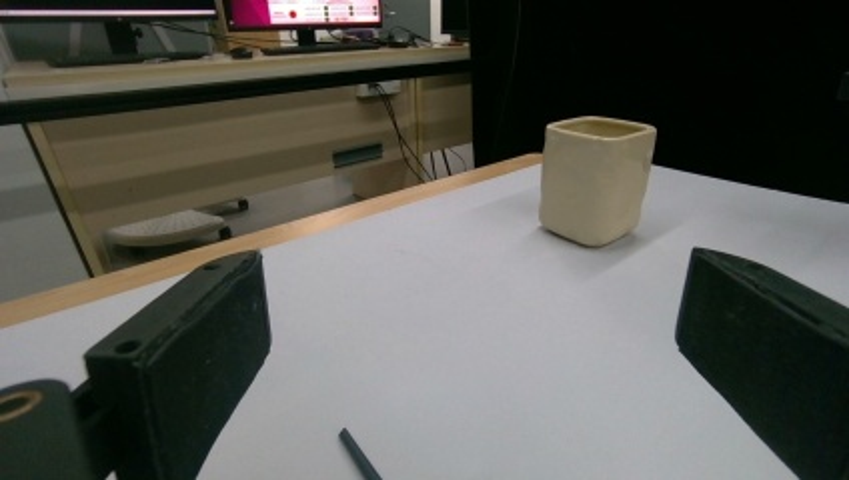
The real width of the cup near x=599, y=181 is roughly 0.096 m.
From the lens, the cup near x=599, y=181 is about 0.378 m away.
